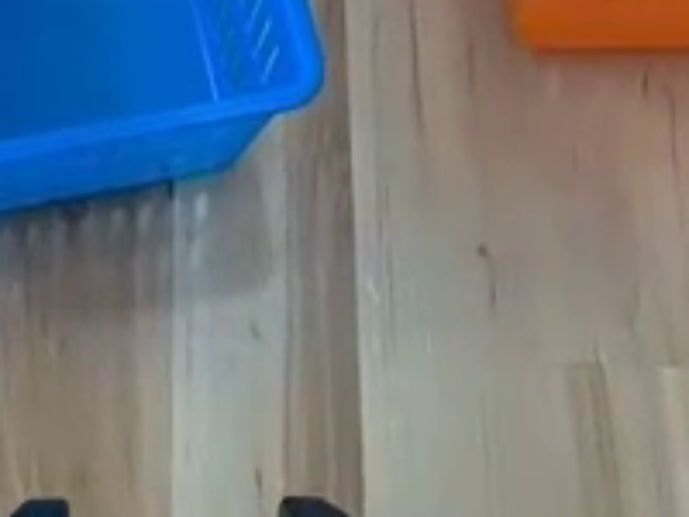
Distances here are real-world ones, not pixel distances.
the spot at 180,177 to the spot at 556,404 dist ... 10 cm
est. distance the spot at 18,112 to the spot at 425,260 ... 11 cm
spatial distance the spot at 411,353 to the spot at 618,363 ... 5 cm
